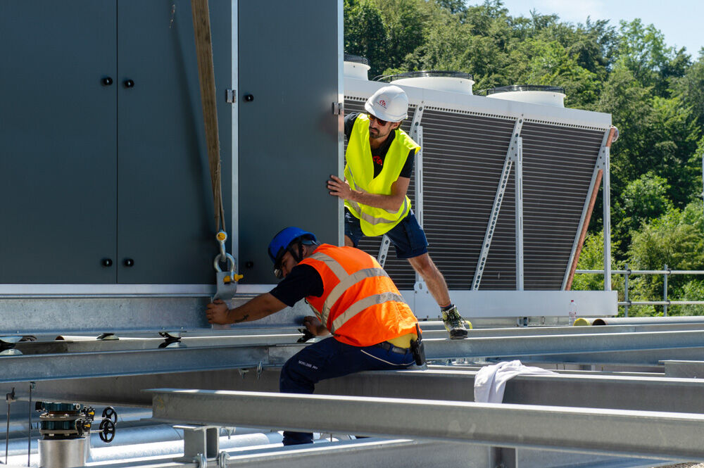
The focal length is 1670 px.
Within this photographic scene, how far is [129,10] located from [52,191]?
1118 mm

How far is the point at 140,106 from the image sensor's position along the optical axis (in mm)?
8455

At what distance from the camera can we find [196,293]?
885 centimetres

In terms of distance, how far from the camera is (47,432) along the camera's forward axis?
38.2 ft

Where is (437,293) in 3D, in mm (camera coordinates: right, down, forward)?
(601, 416, 11743)

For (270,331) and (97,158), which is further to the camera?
(270,331)

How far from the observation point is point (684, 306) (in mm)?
51895

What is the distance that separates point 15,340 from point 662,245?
6934 centimetres

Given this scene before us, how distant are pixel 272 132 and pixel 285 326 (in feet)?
3.62

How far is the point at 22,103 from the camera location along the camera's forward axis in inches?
307

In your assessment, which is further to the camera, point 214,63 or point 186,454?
point 214,63

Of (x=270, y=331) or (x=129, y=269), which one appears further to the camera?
(x=270, y=331)

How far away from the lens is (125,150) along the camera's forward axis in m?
8.33

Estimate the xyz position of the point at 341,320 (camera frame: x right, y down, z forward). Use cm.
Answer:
(-6, 46, 878)

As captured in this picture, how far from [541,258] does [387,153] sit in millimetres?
18210

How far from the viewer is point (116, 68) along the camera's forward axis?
27.4 feet

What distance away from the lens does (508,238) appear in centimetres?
2810

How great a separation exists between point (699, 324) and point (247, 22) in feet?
28.5

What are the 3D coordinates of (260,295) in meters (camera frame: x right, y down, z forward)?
(-0.47, 0.32, 8.68)

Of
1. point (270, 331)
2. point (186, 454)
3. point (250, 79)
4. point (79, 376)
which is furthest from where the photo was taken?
point (270, 331)

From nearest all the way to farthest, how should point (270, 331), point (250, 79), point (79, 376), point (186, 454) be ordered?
point (186, 454) → point (79, 376) → point (250, 79) → point (270, 331)

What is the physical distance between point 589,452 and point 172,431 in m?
11.5

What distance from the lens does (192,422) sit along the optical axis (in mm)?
6871
